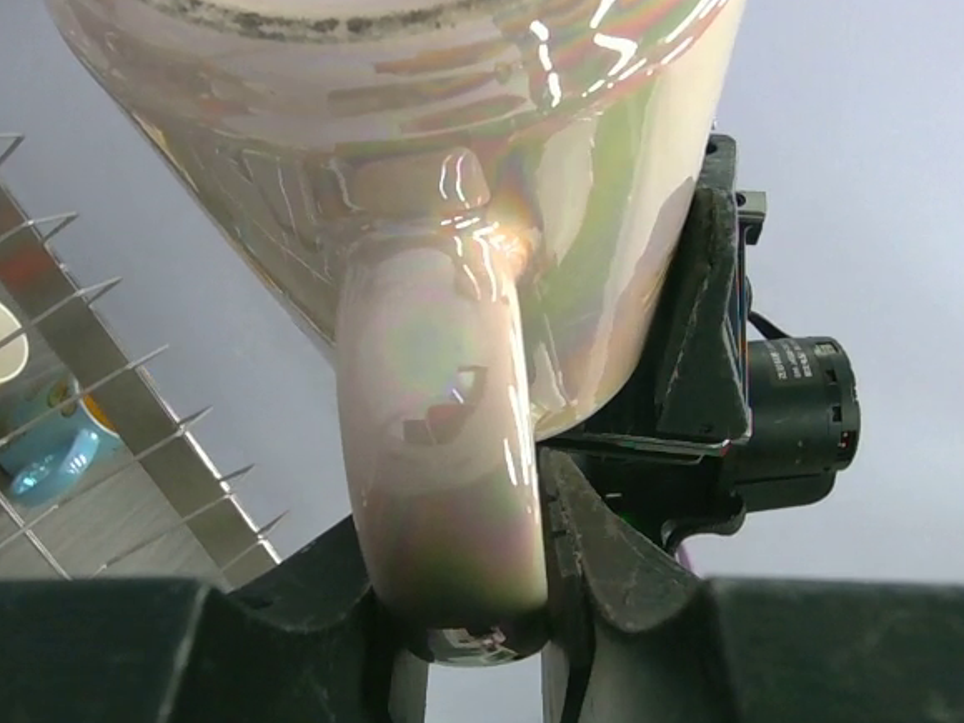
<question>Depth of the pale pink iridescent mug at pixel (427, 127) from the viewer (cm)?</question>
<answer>roughly 7.3 cm</answer>
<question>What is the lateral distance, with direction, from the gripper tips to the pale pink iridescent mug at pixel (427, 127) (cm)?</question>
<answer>left: 0.4 cm</answer>
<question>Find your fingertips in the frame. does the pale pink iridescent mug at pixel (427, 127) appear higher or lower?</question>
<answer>higher</answer>
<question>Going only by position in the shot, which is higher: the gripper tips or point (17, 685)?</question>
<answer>the gripper tips</answer>
